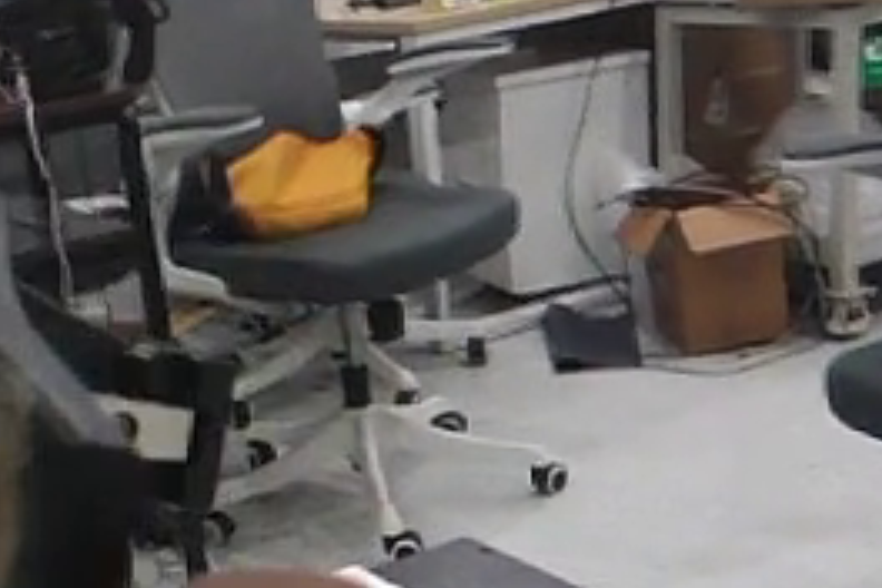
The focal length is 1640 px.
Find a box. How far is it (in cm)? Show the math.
Pixel: (716, 252)
Edge pixels: (701, 201), (717, 348)
Size in the image = √((717 − 701)² + (348 − 201)²) = 148 px
True size ≈ 31.1 cm
Depth = focal length × true size / size in the image = 1640 × 31.1 / 148 = 344.6 cm
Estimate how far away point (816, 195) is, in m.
3.438
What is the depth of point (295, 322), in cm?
331.9
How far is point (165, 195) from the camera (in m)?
2.610
